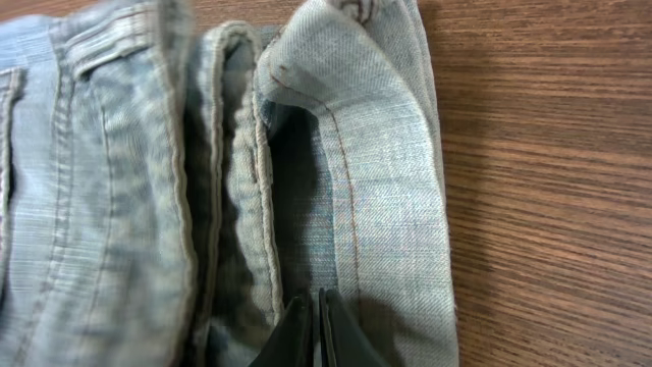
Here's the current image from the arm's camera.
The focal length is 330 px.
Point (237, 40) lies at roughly 10.4 centimetres from the camera.
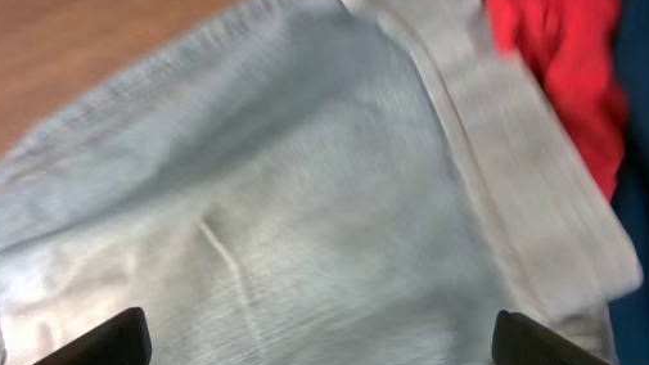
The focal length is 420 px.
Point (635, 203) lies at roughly 15.1 centimetres from the camera.
